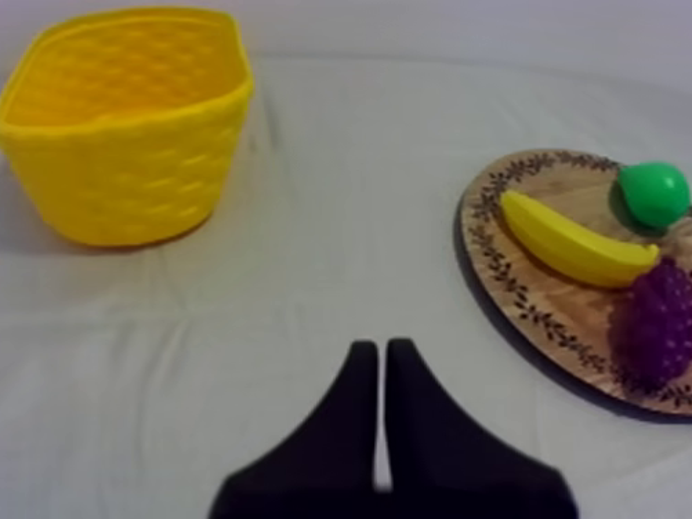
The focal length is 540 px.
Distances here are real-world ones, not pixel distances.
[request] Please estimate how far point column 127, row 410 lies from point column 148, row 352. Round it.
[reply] 0.05 m
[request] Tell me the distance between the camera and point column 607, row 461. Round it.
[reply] 0.30 m
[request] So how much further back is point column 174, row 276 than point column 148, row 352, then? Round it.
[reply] 0.05 m
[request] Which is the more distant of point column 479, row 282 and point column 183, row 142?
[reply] Point column 479, row 282
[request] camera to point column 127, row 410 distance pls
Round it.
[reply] 0.30 m
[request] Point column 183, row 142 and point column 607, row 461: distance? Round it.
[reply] 0.34 m
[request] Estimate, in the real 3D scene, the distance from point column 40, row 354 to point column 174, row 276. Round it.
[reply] 0.12 m
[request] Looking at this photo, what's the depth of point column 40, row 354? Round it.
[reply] 0.32 m
